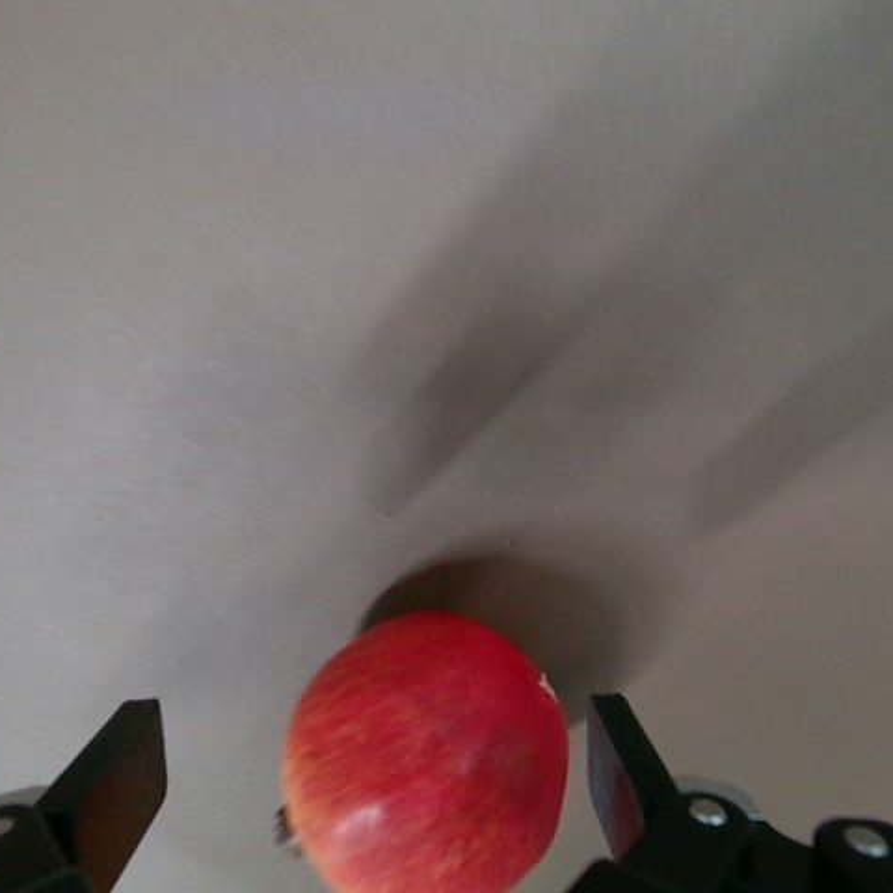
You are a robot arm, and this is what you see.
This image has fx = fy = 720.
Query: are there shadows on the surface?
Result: yes, there are several
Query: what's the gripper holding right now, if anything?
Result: it doesn't look like it's gripping anything, though a round red fruit sits between its jaws.
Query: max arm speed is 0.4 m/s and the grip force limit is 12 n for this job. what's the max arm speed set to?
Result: the max arm speed is 0.4 m/s.
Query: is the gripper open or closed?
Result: the gripper is open.
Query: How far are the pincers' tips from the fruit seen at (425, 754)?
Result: 0.6 in
